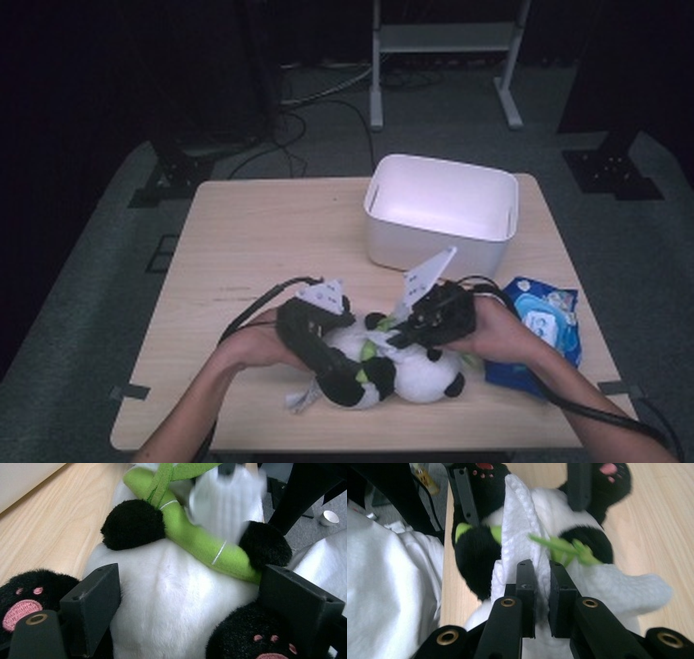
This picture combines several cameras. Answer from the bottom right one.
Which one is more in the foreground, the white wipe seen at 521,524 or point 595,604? It's point 595,604.
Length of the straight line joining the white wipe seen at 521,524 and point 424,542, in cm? roughly 33.5 centimeters
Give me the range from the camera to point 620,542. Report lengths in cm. Close to 23.1 centimeters.
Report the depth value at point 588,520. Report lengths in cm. Its depth is about 13.3 centimeters.
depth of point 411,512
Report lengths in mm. Estimated at 430 millimeters.
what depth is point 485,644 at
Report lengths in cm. Its depth is about 4.8 centimeters.
